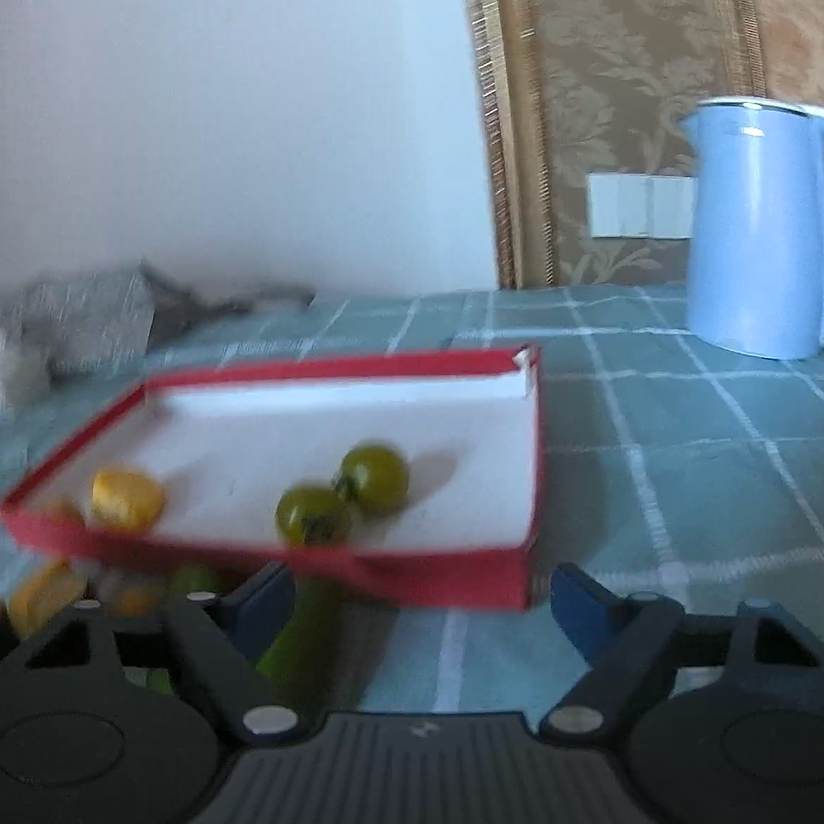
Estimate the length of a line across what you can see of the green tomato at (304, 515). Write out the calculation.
Physical size ≈ 3.3 cm
Edge pixels: (275, 515), (349, 515)
Size in the image = 349 - 275 = 74 px
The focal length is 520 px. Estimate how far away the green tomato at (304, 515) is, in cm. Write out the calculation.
Depth = focal length · physical size / size in the image = 520 · 3.3 / 74 = 23.2 cm
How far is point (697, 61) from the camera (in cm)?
49.6
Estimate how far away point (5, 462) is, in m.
0.370
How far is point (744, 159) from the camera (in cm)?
33.2
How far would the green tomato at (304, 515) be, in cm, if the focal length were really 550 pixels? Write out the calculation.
Depth = focal length · physical size / size in the image = 550 · 3.3 / 74 = 24.5 cm
